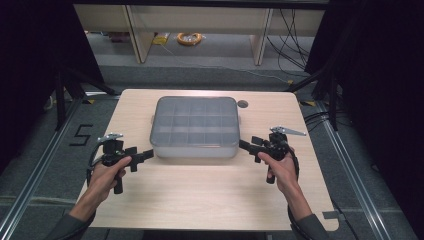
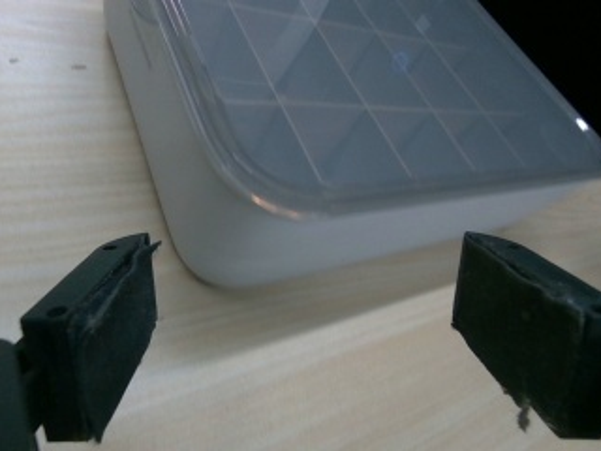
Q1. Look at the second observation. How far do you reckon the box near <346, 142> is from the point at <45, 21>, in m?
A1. Around 0.202 m.

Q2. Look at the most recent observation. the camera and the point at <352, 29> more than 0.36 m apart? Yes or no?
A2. no

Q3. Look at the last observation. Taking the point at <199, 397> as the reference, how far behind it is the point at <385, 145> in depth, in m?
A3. About 0.059 m.

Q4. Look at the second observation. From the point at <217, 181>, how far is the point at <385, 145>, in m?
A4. I'd say 0.119 m.

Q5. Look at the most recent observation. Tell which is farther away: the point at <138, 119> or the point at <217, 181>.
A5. I'd go with the point at <138, 119>.

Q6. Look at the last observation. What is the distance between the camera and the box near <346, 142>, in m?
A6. Approximately 0.211 m.

